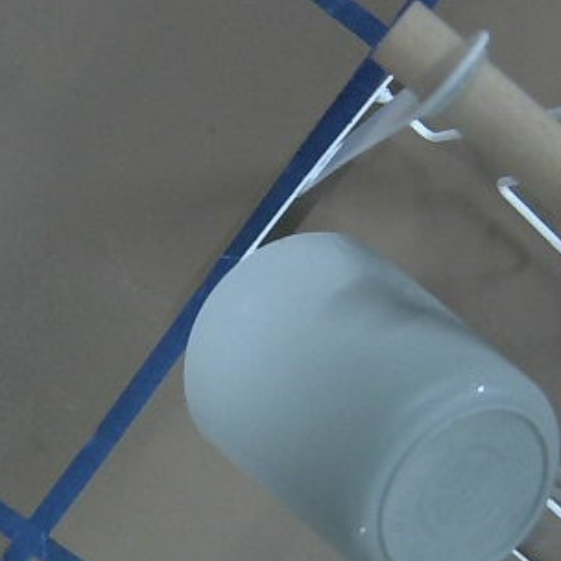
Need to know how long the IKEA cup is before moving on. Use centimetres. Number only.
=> 9.9
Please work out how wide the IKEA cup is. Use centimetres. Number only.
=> 5.9
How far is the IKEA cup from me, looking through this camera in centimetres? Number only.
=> 19.3
